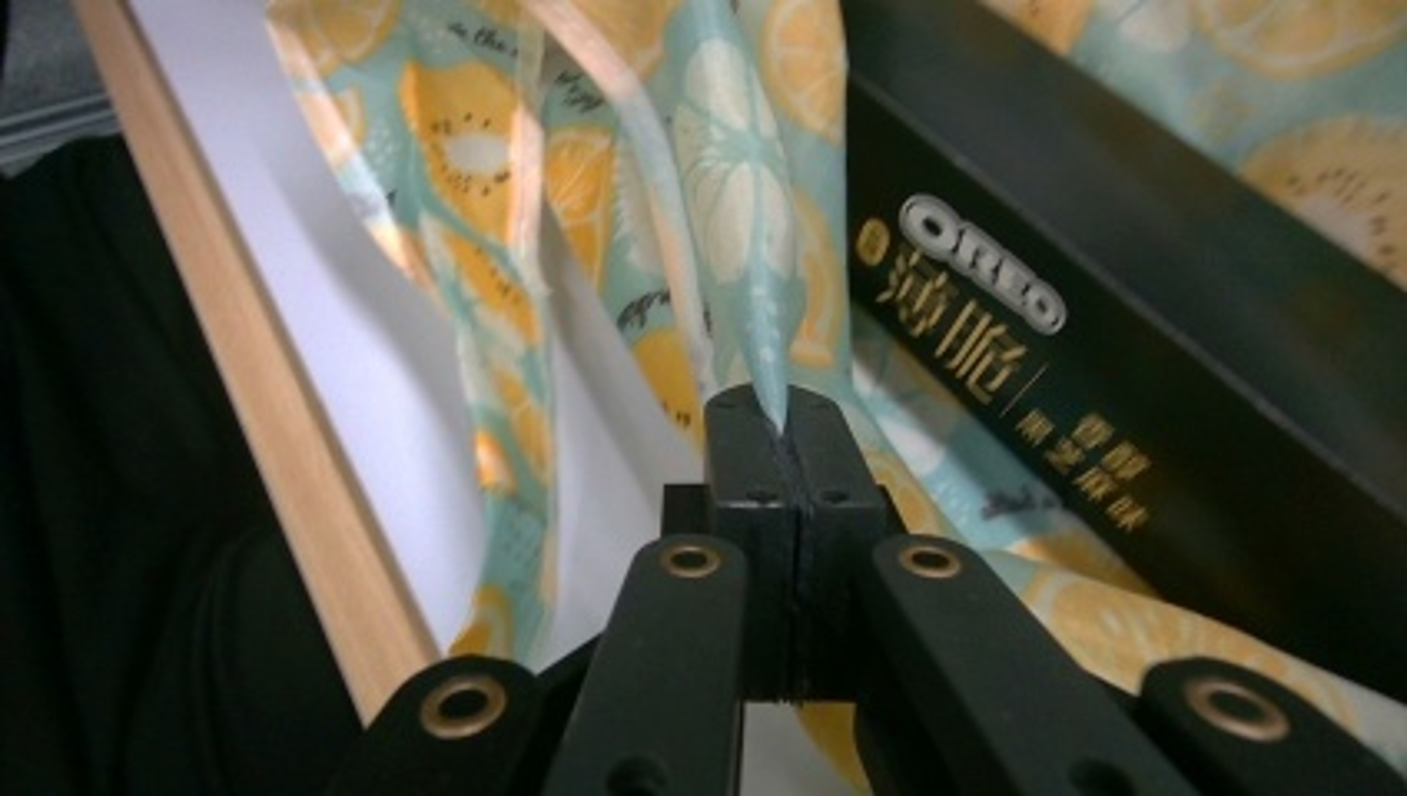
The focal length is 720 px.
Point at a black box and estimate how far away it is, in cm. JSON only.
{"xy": [1159, 336], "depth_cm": 12.3}
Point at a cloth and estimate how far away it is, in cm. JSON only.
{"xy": [174, 694], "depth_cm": 20.1}
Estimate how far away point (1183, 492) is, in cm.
13.3
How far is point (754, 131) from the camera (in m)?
0.111
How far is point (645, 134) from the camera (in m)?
0.143
